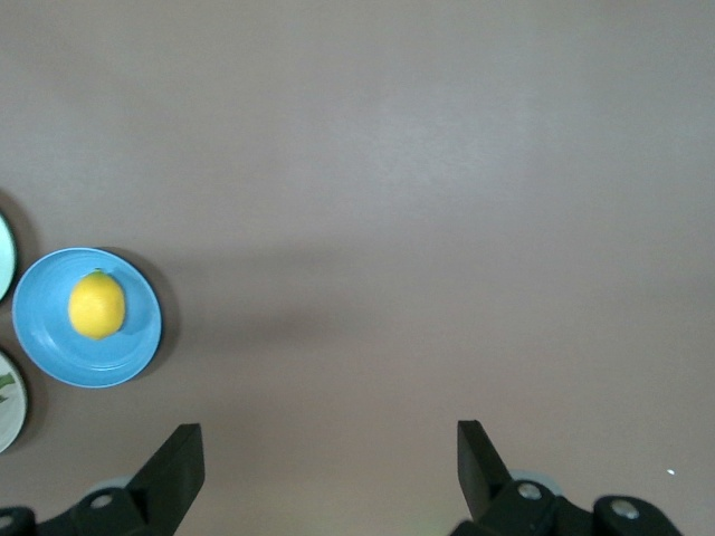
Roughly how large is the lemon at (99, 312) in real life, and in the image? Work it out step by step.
Real size ≈ 8.0 cm
Edges: (82, 278), (110, 334)
Size in pixels = √((110 − 82)² + (334 − 278)²) = 63 px
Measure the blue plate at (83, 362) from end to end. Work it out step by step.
Real size ≈ 19.2 cm
Edges: (13, 317), (160, 317)
Size in pixels = 160 − 13 = 147 px
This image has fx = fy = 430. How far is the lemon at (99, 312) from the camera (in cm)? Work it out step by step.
Distance from the camera = focal length × real size ÷ size in pixels = 430 × 8.0 ÷ 63 = 54.6 cm
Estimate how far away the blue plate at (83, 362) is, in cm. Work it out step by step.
Distance from the camera = focal length × real size ÷ size in pixels = 430 × 19.2 ÷ 147 = 56.2 cm
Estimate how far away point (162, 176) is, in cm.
57.3
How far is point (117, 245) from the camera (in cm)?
58.9
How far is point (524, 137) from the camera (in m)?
0.566
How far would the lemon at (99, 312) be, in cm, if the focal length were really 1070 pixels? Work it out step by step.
Distance from the camera = focal length × real size ÷ size in pixels = 1070 × 8.0 ÷ 63 = 135.9 cm
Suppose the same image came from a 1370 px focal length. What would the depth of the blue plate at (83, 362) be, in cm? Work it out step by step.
Distance from the camera = focal length × real size ÷ size in pixels = 1370 × 19.2 ÷ 147 = 178.9 cm
